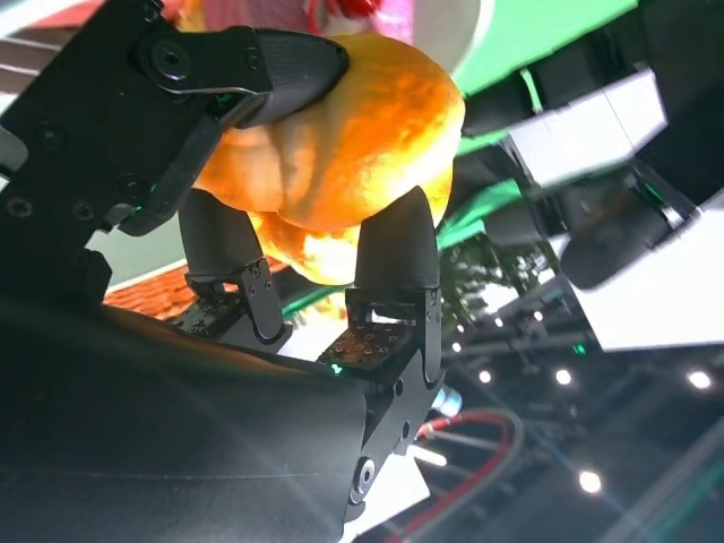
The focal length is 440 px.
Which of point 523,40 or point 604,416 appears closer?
point 523,40

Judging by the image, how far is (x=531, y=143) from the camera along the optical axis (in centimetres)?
231.4

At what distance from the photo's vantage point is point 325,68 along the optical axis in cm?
9.0

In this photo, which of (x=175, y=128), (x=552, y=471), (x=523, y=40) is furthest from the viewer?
(x=552, y=471)

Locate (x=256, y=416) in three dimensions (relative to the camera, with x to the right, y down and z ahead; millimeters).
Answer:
(-16, 21, 62)

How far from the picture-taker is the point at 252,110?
80mm

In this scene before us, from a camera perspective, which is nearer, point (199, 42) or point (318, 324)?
point (199, 42)

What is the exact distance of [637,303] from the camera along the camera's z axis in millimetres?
2209

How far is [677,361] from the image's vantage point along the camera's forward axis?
419.1 cm

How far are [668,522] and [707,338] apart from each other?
4.948 ft

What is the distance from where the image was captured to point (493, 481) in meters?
4.107

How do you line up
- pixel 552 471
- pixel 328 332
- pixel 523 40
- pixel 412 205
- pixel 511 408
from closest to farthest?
1. pixel 412 205
2. pixel 523 40
3. pixel 328 332
4. pixel 552 471
5. pixel 511 408

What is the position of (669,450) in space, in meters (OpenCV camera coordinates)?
(2.273, 1.365, 3.284)

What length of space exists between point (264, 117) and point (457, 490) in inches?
188.99

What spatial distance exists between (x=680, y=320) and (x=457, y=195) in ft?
5.600

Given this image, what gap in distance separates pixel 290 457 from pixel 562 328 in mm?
5306

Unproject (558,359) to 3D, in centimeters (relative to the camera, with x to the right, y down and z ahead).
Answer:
(215.6, 100.9, 497.1)

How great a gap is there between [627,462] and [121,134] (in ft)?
13.853

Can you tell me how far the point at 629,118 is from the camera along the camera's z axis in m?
1.890

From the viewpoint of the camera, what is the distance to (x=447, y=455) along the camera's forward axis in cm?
489.4

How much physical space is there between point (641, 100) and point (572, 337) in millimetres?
3584

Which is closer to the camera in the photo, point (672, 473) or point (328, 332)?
point (328, 332)

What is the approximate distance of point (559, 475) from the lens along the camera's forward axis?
370.5 cm
